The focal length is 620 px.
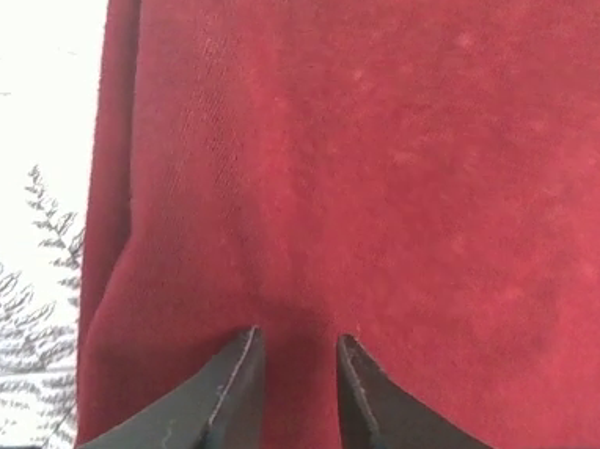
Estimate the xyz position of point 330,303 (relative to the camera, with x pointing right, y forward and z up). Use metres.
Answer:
(0.008, 0.153, -0.020)

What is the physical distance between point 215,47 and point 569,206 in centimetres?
9.9

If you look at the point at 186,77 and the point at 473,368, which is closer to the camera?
the point at 186,77

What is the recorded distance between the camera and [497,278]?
0.529 feet

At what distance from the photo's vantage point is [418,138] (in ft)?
0.496

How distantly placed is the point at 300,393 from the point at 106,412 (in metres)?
0.048

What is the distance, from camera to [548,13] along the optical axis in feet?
0.486

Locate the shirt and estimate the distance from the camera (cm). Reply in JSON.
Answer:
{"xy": [470, 126], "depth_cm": 15.2}

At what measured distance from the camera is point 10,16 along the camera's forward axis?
0.411 feet

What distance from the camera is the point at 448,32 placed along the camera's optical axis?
5.69 inches

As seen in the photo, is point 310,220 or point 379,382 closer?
point 379,382

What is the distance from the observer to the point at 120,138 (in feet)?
0.444

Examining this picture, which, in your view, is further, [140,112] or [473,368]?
[473,368]

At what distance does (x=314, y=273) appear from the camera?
0.494 feet

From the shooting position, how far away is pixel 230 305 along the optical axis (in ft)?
0.480

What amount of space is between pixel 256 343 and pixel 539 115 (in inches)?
3.51

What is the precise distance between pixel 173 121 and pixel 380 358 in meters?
0.078

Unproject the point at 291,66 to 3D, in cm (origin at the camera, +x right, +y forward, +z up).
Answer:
(-0.2, 14.2, 3.5)
